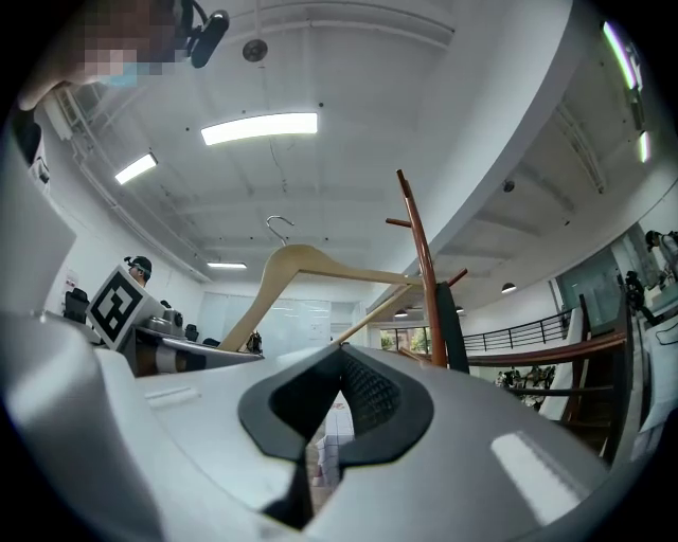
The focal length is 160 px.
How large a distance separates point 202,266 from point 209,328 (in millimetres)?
1922

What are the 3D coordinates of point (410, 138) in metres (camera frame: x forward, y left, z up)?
(1.793, -0.952, 1.835)

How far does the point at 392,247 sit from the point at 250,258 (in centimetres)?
421.7

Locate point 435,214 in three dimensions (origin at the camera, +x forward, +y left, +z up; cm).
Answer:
(148.7, -96.8, 55.9)

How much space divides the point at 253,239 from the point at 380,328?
546.8 centimetres

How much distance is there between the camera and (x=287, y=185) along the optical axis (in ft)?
8.824

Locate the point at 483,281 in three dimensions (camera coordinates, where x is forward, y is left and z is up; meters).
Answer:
(4.664, -5.059, -0.477)

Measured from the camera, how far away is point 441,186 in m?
1.371

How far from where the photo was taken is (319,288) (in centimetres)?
466.9

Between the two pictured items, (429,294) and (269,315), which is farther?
(269,315)

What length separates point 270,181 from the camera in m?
2.584

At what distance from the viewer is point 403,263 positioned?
2300 mm

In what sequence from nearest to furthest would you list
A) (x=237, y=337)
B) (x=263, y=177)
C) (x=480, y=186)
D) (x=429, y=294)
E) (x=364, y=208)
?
(x=237, y=337), (x=429, y=294), (x=480, y=186), (x=263, y=177), (x=364, y=208)

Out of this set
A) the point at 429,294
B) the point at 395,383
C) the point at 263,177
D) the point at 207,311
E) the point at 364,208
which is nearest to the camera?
the point at 395,383

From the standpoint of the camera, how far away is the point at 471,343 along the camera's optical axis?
16.887 ft

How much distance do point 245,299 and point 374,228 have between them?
4275mm

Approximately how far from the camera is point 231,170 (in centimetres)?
226.2

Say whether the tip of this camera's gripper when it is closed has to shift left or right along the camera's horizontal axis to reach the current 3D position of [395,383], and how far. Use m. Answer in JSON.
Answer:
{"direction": "right", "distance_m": 0.030}

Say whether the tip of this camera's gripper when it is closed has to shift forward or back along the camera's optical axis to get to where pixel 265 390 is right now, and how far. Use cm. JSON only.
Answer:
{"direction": "back", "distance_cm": 6.0}

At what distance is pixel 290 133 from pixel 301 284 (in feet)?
13.102

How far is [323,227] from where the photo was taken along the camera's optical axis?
371.9cm

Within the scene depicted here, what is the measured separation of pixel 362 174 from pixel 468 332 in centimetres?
714.7

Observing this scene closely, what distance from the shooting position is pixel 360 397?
77mm

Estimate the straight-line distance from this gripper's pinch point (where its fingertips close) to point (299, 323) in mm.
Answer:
4535

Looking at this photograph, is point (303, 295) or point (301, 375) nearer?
point (301, 375)

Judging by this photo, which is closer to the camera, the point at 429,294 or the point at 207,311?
the point at 429,294

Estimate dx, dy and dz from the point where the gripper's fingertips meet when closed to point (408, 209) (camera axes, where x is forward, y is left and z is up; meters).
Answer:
(0.356, -0.211, 0.237)
